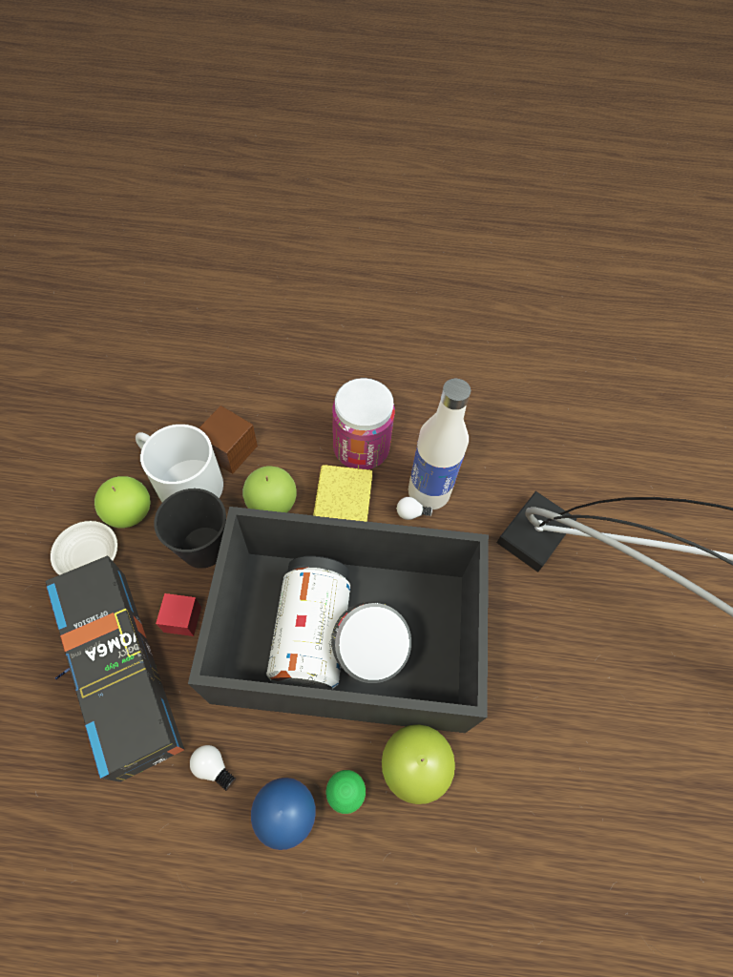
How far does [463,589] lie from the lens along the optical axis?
0.784 m

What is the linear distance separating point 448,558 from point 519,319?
1.602 feet

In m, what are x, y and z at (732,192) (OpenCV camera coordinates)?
(0.724, -0.587, 1.218)

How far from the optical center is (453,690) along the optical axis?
2.414ft

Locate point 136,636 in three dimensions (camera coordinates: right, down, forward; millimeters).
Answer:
(-260, 168, 698)

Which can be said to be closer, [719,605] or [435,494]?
[719,605]

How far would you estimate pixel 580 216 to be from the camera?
1.165m

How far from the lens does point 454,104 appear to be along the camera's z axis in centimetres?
132.5

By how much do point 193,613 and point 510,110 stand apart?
48.76 inches

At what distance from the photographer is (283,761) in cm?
69.4

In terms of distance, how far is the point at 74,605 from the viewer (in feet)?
2.299

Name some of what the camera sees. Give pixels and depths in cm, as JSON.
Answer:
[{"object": "mug", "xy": [179, 461], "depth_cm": 86.7}, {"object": "bowl", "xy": [82, 546], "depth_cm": 80.3}]

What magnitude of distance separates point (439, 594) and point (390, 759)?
220 millimetres

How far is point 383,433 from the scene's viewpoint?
2.652ft

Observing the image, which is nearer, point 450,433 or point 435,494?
point 450,433

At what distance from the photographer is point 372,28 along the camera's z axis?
1.462 meters

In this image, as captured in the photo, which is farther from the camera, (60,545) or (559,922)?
(60,545)

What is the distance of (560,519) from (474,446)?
0.211 metres
